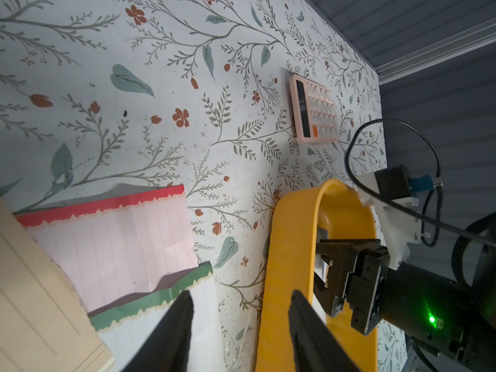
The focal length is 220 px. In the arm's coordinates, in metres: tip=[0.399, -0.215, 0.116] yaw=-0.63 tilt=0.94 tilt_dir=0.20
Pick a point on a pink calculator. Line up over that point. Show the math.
Pink calculator: pixel (314, 108)
Where the gripper would land: (156, 267)
Offset right in the picture ≈ 0.212 m
Offset up in the picture ≈ 0.182 m
Picture right, in the arm's axes = (cos(yaw), sin(yaw)) = (cos(-0.63), sin(-0.63)) = (0.808, -0.589)
Picture up, in the arm's axes = (-sin(yaw), cos(yaw)) = (0.589, 0.808)
Move = offset right · picture right + offset up · picture up = 0.212 · (0.808, -0.589) + 0.182 · (0.589, 0.808) = (0.278, 0.022) m
New position = tip + move = (0.399, -0.215) + (0.278, 0.022) = (0.677, -0.193) m
Distance to move = √(0.278² + 0.022²) = 0.279 m
Lined up to begin with (within 0.02 m)? 0.279 ≥ 0.02, so no
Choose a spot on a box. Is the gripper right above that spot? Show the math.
Box: pixel (293, 239)
Where the gripper would land: (156, 267)
Offset right in the picture ≈ 0.117 m
Offset up in the picture ≈ 0.014 m
Picture right, in the arm's axes = (cos(yaw), sin(yaw)) = (cos(-0.63), sin(-0.63)) = (0.808, -0.589)
Picture up, in the arm's axes = (-sin(yaw), cos(yaw)) = (0.589, 0.808)
Move = offset right · picture right + offset up · picture up = 0.117 · (0.808, -0.589) + 0.014 · (0.589, 0.808) = (0.103, -0.058) m
New position = tip + move = (0.399, -0.215) + (0.103, -0.058) = (0.502, -0.273) m
Distance to move = √(0.103² + (-0.058)²) = 0.118 m
Lined up (within 0.02 m)? 0.118 ≥ 0.02, so no
